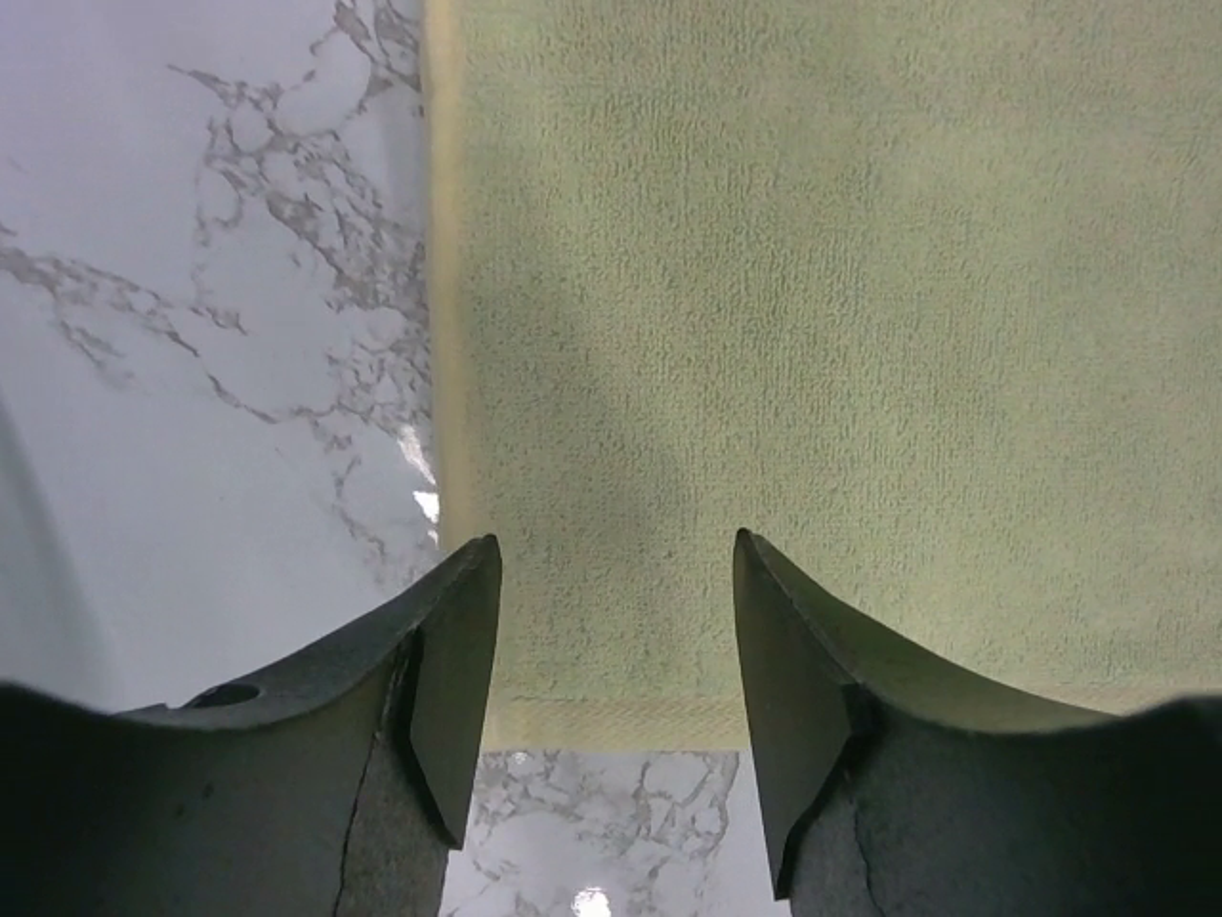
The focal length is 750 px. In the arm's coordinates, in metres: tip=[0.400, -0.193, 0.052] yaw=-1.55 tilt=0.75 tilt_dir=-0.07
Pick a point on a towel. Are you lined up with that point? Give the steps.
Towel: pixel (846, 277)
Spot straight below the gripper: (603, 518)
Error right in the picture ≈ 0.058 m
Error up in the picture ≈ 0.058 m
Picture right, in the arm's axes = (cos(yaw), sin(yaw)) = (cos(-1.55), sin(-1.55)) = (0.021, -1.000)
Picture up, in the arm's axes = (-sin(yaw), cos(yaw)) = (1.000, 0.021)
Move = error right × picture right + error up × picture up = 0.058 × (0.021, -1.000) + 0.058 × (1.000, 0.021) = (0.059, -0.057) m
Target = tip + move = (0.400, -0.193) + (0.059, -0.057) = (0.459, -0.250) m
Length of the move = √(0.059² + (-0.057)²) = 0.082 m
Lined up (within 0.02 m)? 0.082 ≥ 0.02, so no
